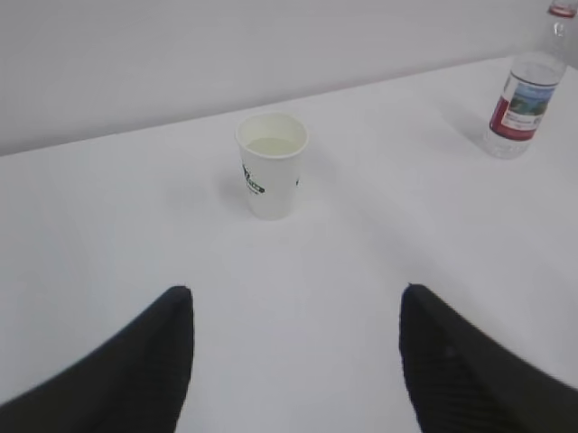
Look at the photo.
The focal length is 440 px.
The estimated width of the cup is 66 millimetres.
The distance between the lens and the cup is 544 millimetres.
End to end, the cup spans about 127 millimetres.
